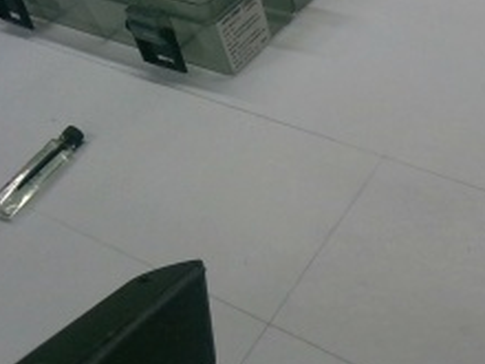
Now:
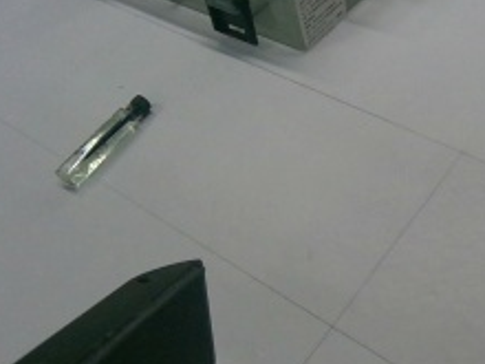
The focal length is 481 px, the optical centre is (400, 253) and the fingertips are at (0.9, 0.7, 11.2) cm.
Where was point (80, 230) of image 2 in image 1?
[15, 257]
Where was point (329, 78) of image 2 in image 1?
[257, 98]
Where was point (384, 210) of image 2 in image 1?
[314, 214]
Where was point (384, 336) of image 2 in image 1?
[320, 328]
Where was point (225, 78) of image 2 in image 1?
[157, 105]
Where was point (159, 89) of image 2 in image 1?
[91, 119]
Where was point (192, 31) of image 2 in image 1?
[122, 64]
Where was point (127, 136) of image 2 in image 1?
[60, 165]
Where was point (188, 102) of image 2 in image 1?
[120, 130]
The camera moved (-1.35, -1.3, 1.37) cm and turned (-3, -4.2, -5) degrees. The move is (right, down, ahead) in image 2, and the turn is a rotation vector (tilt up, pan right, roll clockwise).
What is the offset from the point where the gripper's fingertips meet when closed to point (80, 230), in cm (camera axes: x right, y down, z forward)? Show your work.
In image 1: (15, 257)
Lens distortion: small
Without the rotation = (15, 257) rotated by (3, 4.2, 5) degrees = (71, 202)
Shift in y = 202 − 230 = -28 px
Pixels from centre = 202 − 253 = -51 px
Depth = (focal length × move down − pixels from centre × move ahead) / shift = (481 × (-1.3) − (-51) × 1.37) / (-28) = (-625.3 − (-69.87)) / (-28) = -555.43 / (-28) = 19.8 cm
Right of the camera = (x − centre x) × depth / focal length = (80 − 400) × 19.8 / 481 = -13.2 cm
Down from the camera = (y − centre y) × depth / focal length = (230 − 253) × 19.8 / 481 = -0.9 cm
Offset = (right, down, depth) − fingertips = (-13.2, -0.9, 19.8) − (0.9, 0.7, 11.2) = (-14.1, -1.6, 8.6) cm
Between the fingers? no
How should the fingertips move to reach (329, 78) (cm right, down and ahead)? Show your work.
In image 1: (257, 98)
Lens distortion: small
Without the rotation = (257, 98) rotated by (3, 4.2, 5) degrees = (307, 62)
Shift in x = 307 − 329 = -22 px
Pixels from centre = 307 − 400 = -93 px
Depth = (focal length × move right − pixels from centre × move ahead) / shift = (481 × (-1.35) − (-93) × 1.37) / (-22) = (-649.35 − (-127.41)) / (-22) = -521.94 / (-22) = 23.7 cm
Right of the camera = (x − centre x) × depth / focal length = (329 − 400) × 23.7 / 481 = -3.5 cm
Down from the camera = (y − centre y) × depth / focal length = (78 − 253) × 23.7 / 481 = -8.6 cm
Offset = (right, down, depth) − fingertips = (-3.5, -8.6, 23.7) − (0.9, 0.7, 11.2) = (-4.4, -9.3, 12.5) cm
Between the fingers? no
